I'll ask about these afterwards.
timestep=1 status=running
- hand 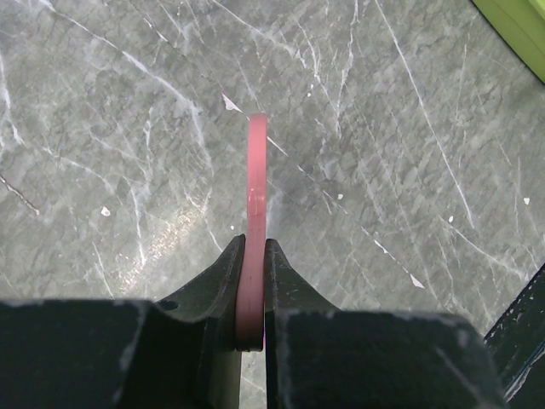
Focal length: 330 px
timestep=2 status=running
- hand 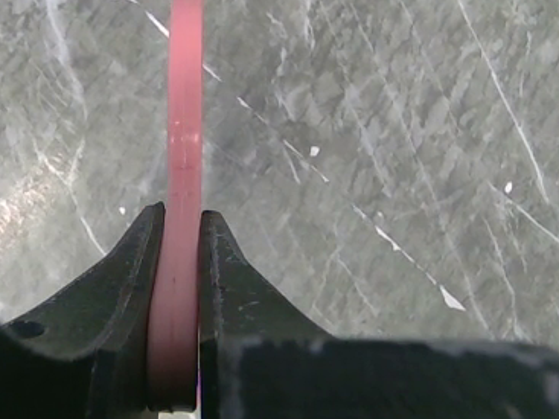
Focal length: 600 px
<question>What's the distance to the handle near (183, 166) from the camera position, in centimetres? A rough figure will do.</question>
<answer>Roughly 16 centimetres</answer>
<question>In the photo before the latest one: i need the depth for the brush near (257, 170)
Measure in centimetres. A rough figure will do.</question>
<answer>Roughly 17 centimetres</answer>
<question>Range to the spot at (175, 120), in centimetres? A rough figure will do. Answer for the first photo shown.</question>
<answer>Roughly 36 centimetres</answer>
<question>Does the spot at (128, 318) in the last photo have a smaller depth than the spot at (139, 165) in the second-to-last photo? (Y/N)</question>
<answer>Y</answer>
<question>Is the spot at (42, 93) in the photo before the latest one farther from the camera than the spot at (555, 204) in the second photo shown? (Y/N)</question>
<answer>N</answer>
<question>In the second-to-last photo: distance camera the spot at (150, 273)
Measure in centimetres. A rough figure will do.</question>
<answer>Roughly 36 centimetres</answer>
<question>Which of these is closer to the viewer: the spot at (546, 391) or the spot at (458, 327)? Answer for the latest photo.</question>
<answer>The spot at (546, 391)</answer>
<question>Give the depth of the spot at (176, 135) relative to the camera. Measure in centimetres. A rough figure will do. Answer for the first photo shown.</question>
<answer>Roughly 36 centimetres</answer>
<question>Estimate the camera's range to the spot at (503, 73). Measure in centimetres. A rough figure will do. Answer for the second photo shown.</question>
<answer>Roughly 42 centimetres</answer>
